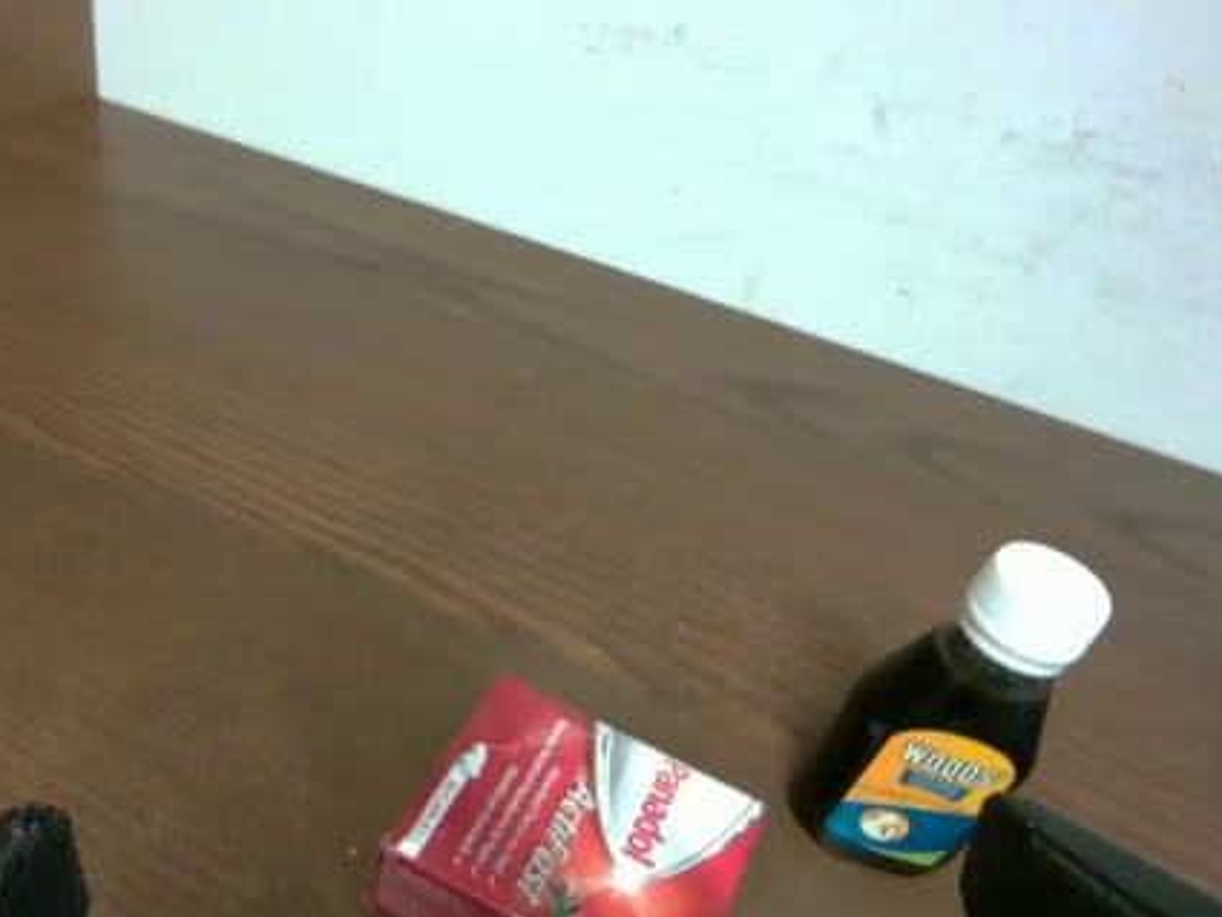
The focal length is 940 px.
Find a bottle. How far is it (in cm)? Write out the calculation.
Position in the image: (938, 728)
Edge pixels: (896, 653), (1027, 774)
Apparent span = sqrt((1027 - 896)^2 + (774 - 653)^2) = 178 px
Real span ≈ 4.7 cm
Distance from the camera = focal length * real span / apparent span = 940 * 4.7 / 178 = 24.8 cm
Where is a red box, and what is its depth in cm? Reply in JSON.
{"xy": [567, 846], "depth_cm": 24.1}
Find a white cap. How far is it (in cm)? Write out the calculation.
Position in the image: (1033, 616)
Edge pixels: (995, 661), (1071, 559)
Apparent span = sqrt((1071 - 995)^2 + (661 - 559)^2) = 127 px
Real span ≈ 3.3 cm
Distance from the camera = focal length * real span / apparent span = 940 * 3.3 / 127 = 24.4 cm
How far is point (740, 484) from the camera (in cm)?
44.8
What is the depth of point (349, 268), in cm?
55.0
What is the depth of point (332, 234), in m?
0.580
